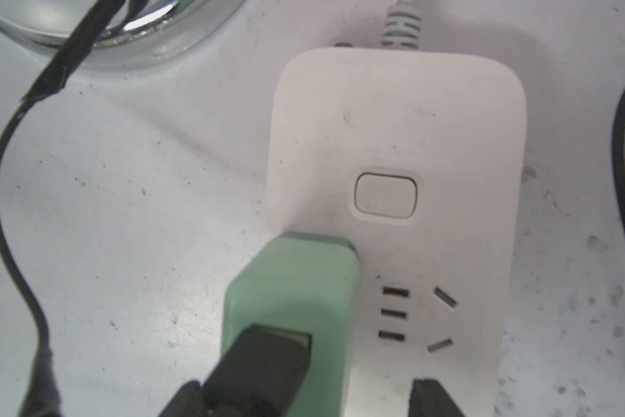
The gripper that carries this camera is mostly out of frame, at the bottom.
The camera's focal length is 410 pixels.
Q: Sighting down the gripper, is the mint-green adapter seen at x=286, y=285 within 0.017 m of that line? (Y/N)
A: N
